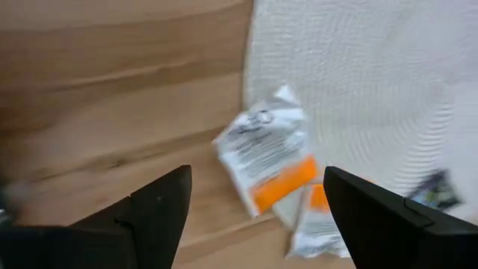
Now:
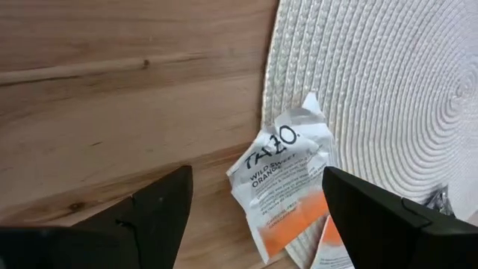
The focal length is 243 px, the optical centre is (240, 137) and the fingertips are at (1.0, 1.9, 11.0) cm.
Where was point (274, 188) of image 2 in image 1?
[257, 158]
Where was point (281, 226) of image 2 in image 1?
[266, 189]
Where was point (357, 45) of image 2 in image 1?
[328, 45]
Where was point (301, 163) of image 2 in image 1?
[279, 139]
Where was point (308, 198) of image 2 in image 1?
[289, 168]
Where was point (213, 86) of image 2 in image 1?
[206, 82]
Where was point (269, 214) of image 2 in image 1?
[256, 178]
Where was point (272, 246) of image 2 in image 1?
[260, 205]
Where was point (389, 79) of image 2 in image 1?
[364, 71]
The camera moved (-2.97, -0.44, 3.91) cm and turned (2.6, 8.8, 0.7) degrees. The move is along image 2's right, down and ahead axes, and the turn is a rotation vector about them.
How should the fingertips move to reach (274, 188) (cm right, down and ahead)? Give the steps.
Match in image 1: (257, 158)
Lens distortion: small
With the camera's turn undone = (257, 158) rotated by (-2.6, -8.8, -0.7) degrees = (220, 169)
Shift in x = 220 − 274 = -54 px
Pixels from centre = 220 − 240 = -20 px
Depth = (focal length × move right − pixels from centre × move ahead) ÷ shift = (243 × (-2.97) − (-20) × 3.91) ÷ (-54) = (-721.71 − (-78.2)) ÷ (-54) = -643.51 ÷ (-54) = 11.9 cm
Right of the camera = (x − centre x) × depth ÷ focal length = (274 − 240) × 11.9 ÷ 243 = 1.7 cm
Down from the camera = (y − centre y) × depth ÷ focal length = (188 − 137) × 11.9 ÷ 243 = 2.5 cm
From the fingertips = (right, down, depth) − fingertips = (1.7, 2.5, 11.9) − (1.0, 1.9, 11.0) = (0.7, 0.6, 0.9) cm
Would the fingertips close on that exact spot? maybe
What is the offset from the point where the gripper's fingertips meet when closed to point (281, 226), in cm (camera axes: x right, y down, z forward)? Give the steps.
Match in image 1: (266, 189)
Lens distortion: small
With the camera's turn undone = (266, 189) rotated by (-2.6, -8.8, -0.7) degrees = (229, 200)
Shift in x = 229 − 281 = -52 px
Pixels from centre = 229 − 240 = -11 px
Depth = (focal length × move right − pixels from centre × move ahead) ÷ shift = (243 × (-2.97) − (-11) × 3.91) ÷ (-52) = (-721.71 − (-43.01)) ÷ (-52) = -678.7 ÷ (-52) = 13.1 cm
Right of the camera = (x − centre x) × depth ÷ focal length = (281 − 240) × 13.1 ÷ 243 = 2.2 cm
Down from the camera = (y − centre y) × depth ÷ focal length = (226 − 137) × 13.1 ÷ 243 = 4.8 cm
From the fingertips = (right, down, depth) − fingertips = (2.2, 4.8, 13.1) − (1.0, 1.9, 11.0) = (1.2, 2.9, 2.1) cm
Would the fingertips close on that exact spot? no
